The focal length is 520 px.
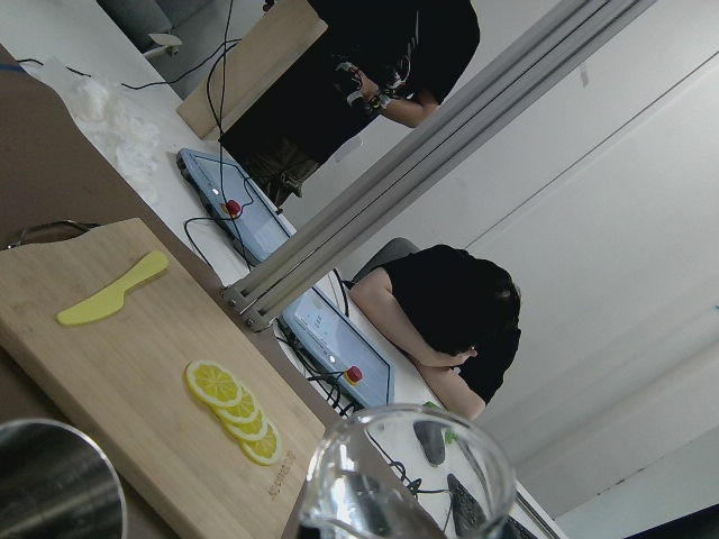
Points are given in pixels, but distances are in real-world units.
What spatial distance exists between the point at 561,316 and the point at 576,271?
0.237 metres

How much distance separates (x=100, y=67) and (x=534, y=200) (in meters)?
1.912

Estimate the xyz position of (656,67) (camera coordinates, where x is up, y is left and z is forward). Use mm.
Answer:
(858, -1268, 2220)

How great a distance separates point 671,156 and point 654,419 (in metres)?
1.149

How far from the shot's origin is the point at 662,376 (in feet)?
7.411

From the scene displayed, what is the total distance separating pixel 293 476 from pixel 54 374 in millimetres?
244

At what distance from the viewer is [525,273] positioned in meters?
2.524

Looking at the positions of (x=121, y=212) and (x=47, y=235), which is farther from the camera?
(x=121, y=212)

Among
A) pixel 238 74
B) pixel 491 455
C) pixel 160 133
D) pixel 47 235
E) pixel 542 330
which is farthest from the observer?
pixel 542 330

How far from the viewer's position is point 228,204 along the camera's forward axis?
0.998 meters

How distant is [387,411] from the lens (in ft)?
0.430

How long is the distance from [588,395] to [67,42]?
2440 millimetres

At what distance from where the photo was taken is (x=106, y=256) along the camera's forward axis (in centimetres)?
50.1

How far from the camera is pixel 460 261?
135.0 cm

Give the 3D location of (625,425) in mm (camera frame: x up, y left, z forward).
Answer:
(-680, -1142, 2241)

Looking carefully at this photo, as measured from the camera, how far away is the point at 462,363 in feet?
4.518

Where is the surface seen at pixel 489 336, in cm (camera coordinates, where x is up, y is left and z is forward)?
(-17.2, -32.1, 130.1)

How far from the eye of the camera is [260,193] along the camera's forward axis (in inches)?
47.84

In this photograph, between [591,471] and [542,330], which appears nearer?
[591,471]

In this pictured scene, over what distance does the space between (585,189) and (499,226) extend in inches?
16.43

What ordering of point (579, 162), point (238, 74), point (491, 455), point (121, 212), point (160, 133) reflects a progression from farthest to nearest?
1. point (579, 162)
2. point (238, 74)
3. point (160, 133)
4. point (121, 212)
5. point (491, 455)

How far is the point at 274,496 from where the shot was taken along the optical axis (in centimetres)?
47.2
